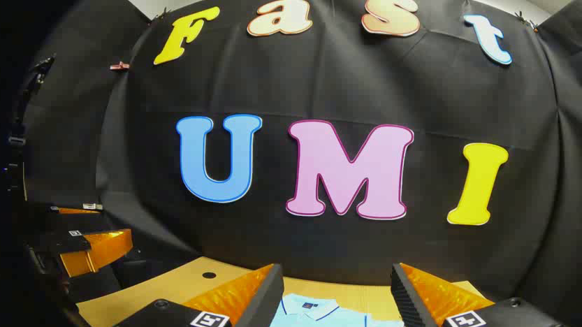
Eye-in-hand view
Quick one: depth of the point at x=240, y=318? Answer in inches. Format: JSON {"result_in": 2.9}
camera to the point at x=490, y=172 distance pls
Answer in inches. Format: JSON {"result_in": 19.3}
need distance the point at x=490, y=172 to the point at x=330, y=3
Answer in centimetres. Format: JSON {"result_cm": 85.1}
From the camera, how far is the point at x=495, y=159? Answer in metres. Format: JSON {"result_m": 0.482}
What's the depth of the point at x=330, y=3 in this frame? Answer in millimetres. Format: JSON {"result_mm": 598}
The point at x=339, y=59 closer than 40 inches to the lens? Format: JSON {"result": true}
